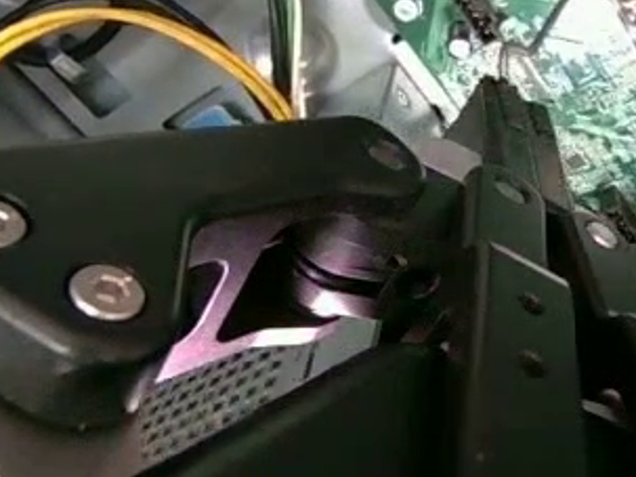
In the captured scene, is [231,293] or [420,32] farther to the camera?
[420,32]

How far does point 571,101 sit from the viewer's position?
0.221 meters

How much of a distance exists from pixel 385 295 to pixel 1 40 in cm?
10.4

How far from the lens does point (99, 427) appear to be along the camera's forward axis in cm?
7.9

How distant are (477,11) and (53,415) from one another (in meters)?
0.160

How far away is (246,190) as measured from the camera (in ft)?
0.318

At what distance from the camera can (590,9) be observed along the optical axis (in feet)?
0.668

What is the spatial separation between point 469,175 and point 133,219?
0.180ft

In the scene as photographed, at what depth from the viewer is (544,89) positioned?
22.0 cm

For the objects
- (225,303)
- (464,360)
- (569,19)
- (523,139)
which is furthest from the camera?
(569,19)

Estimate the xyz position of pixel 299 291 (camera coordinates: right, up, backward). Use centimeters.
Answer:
(-0.2, -0.7, -11.3)

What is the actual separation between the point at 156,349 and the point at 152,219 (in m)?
0.017

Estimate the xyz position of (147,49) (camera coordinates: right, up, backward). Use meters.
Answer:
(-0.049, 0.056, -0.250)

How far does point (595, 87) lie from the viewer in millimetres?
217

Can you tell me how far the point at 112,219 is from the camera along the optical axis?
0.279 feet

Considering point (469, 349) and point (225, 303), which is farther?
point (225, 303)

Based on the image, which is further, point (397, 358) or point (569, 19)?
point (569, 19)

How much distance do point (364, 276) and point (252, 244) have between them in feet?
0.063

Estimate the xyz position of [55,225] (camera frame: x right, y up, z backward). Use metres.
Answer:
(-0.024, 0.001, -0.081)

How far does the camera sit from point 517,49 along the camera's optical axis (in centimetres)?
21.5

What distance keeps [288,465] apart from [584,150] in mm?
182

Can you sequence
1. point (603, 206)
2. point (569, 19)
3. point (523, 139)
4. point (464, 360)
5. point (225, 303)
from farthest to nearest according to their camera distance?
1. point (603, 206)
2. point (569, 19)
3. point (523, 139)
4. point (225, 303)
5. point (464, 360)

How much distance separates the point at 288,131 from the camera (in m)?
0.110
